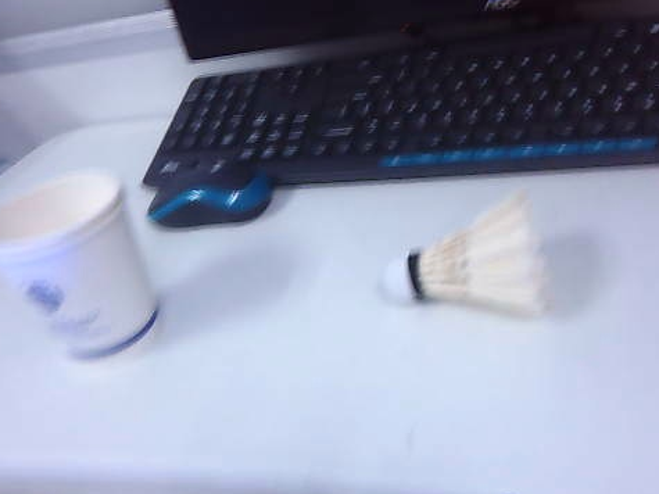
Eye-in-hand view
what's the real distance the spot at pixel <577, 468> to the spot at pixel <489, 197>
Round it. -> 22 cm.
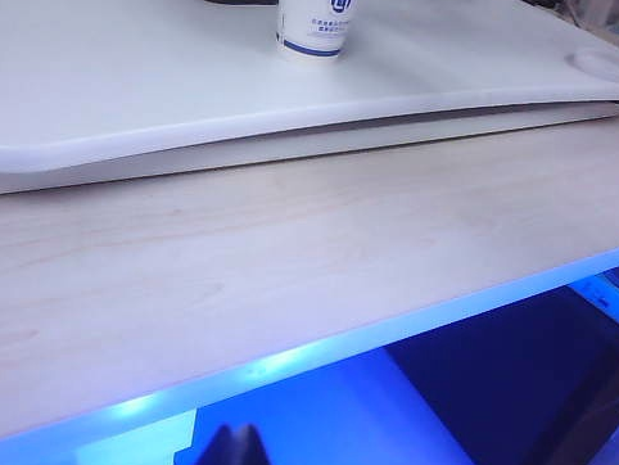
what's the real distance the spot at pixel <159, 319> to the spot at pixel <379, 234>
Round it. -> 17 cm.
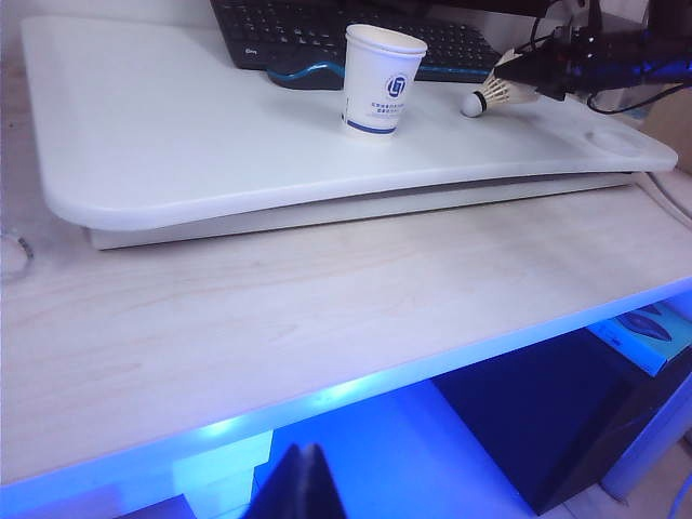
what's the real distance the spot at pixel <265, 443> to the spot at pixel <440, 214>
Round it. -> 32 cm.
